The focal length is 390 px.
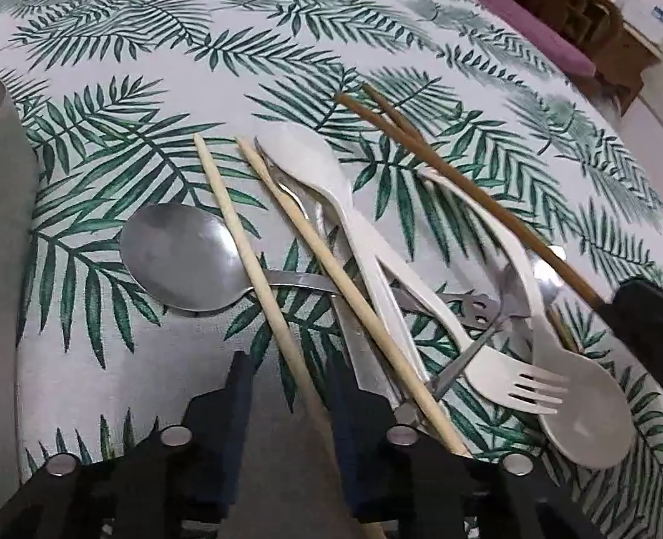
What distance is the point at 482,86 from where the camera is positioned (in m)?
0.286

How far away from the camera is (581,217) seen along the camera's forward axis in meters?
0.226

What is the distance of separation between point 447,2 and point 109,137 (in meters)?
0.490

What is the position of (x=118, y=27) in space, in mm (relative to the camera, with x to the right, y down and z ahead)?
(-167, -198, 230)

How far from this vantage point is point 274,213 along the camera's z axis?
6.51 inches

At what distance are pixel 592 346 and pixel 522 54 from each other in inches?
15.09

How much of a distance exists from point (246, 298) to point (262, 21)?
0.252 metres

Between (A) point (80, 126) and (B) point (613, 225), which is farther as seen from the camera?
(B) point (613, 225)

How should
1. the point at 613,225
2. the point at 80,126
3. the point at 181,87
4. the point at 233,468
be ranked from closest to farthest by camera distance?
1. the point at 233,468
2. the point at 80,126
3. the point at 181,87
4. the point at 613,225

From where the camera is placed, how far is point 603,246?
21.7 cm

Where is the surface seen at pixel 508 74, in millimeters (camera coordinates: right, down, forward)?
(183, -193, 321)

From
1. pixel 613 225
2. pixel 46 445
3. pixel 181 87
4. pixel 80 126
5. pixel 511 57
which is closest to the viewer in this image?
pixel 46 445

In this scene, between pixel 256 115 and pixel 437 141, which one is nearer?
pixel 256 115

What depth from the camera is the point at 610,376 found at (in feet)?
0.450

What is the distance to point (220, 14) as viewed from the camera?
0.266 m

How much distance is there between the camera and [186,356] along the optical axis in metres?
0.126

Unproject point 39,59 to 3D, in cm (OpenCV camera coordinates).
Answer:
(-22.1, -16.6, 19.9)

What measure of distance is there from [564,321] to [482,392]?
7.3cm

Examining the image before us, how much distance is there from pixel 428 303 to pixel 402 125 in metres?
0.119

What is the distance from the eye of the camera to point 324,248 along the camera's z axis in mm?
152

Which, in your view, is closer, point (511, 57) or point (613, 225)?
point (613, 225)

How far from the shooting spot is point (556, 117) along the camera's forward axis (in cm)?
30.1

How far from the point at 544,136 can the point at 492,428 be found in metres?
0.244
